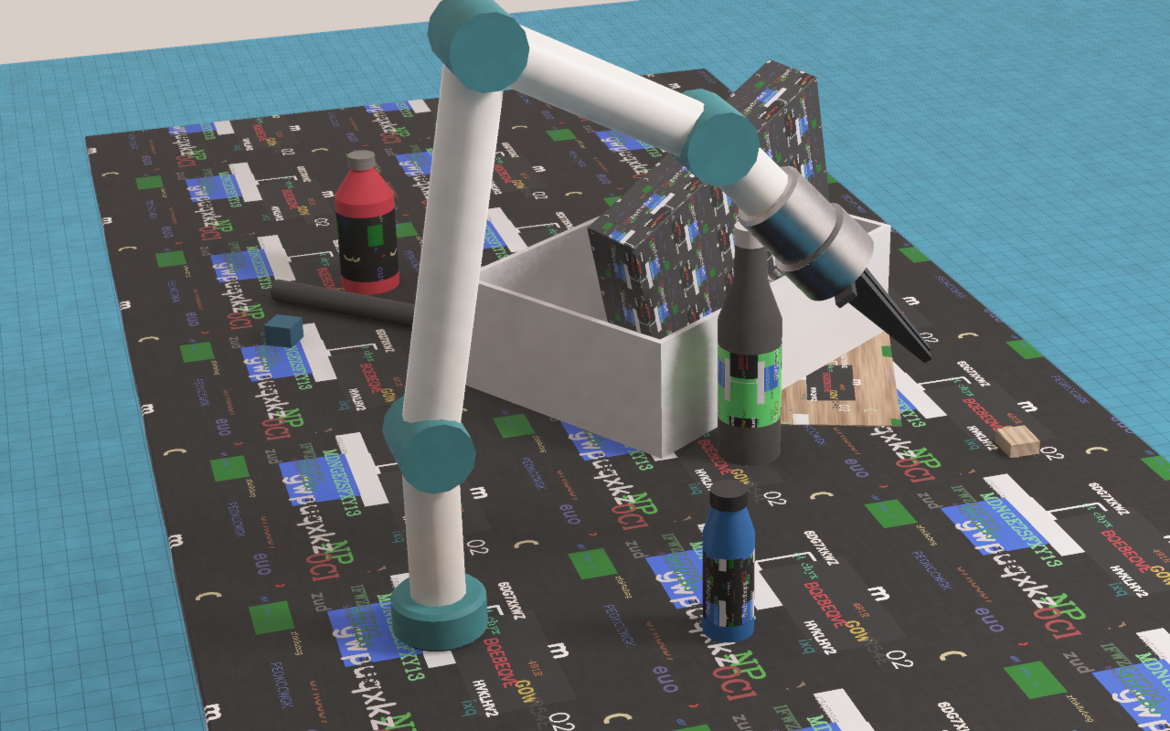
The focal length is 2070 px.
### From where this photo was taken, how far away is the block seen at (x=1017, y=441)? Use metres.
1.94

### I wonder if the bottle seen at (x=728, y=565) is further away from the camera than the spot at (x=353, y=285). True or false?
false

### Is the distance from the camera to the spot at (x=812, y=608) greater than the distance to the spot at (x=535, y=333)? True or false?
false

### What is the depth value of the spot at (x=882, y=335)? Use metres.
2.20

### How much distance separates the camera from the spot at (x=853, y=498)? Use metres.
1.88

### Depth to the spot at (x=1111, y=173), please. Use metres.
5.11

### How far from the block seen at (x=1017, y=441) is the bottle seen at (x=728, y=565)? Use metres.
0.43

